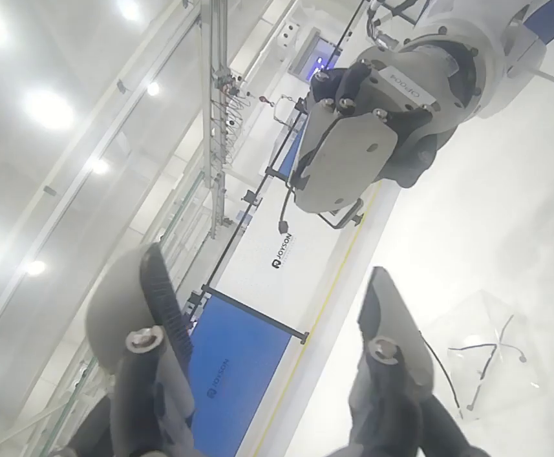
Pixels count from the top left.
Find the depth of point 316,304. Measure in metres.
3.31 m

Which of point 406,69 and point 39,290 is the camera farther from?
point 39,290

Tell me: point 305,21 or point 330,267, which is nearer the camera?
point 330,267

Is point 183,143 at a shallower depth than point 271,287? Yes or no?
no

